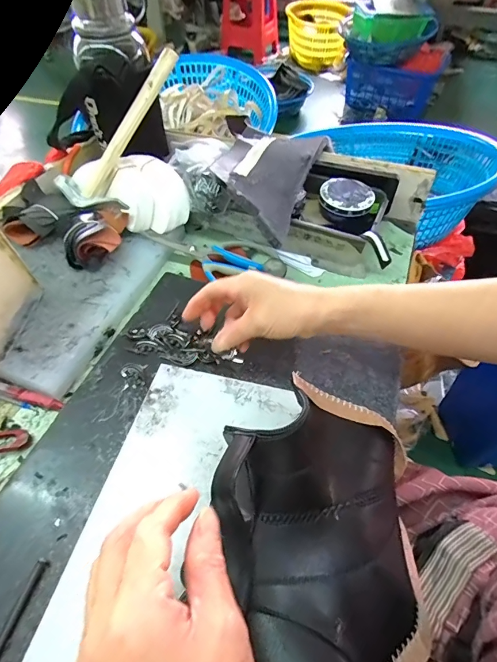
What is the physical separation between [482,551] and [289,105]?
8.740 ft

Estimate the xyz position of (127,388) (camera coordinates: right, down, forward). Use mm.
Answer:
(-122, 59, 394)

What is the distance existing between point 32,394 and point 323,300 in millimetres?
320

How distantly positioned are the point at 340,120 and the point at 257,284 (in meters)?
2.622

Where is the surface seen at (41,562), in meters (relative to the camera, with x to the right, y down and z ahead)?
(-0.158, 0.177, 0.296)

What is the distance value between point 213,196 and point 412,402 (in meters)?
0.950

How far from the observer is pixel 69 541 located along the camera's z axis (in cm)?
30.9

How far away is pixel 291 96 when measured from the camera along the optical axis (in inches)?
96.35

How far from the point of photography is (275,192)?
0.497 meters

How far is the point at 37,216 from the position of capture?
1.714ft

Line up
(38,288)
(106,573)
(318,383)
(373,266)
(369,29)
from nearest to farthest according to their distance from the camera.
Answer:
1. (106,573)
2. (318,383)
3. (38,288)
4. (373,266)
5. (369,29)

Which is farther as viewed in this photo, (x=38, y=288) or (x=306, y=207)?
(x=306, y=207)

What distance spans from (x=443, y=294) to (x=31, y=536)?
39.1 cm

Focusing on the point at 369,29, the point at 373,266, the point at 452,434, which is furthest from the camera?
the point at 369,29

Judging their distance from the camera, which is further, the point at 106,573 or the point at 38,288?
the point at 38,288

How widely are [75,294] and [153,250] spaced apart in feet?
0.384

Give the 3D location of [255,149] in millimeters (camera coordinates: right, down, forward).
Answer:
(10, -259, 552)

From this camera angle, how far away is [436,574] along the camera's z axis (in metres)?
0.322

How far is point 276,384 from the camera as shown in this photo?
0.394 m

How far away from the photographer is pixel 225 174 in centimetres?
51.0

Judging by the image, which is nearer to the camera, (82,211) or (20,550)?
(20,550)

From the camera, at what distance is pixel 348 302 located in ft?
1.079

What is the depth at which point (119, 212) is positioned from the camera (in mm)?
519
